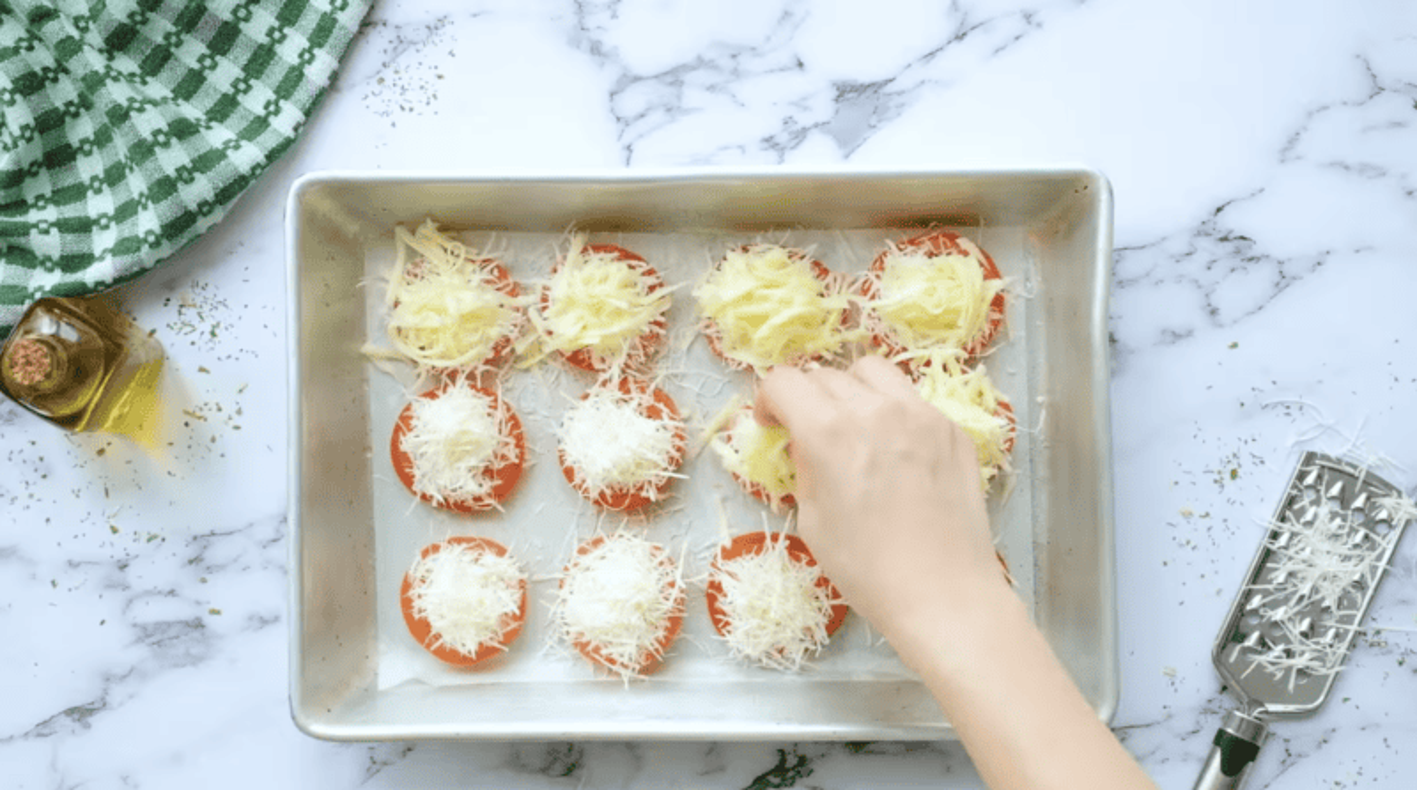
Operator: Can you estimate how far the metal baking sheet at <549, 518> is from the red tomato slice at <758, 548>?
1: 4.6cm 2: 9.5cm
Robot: 2: 9.5cm
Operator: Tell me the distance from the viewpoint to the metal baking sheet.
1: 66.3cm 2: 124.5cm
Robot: 1: 66.3cm
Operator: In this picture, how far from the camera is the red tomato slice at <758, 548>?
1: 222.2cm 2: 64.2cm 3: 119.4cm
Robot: 2: 64.2cm
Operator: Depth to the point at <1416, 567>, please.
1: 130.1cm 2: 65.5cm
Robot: 2: 65.5cm
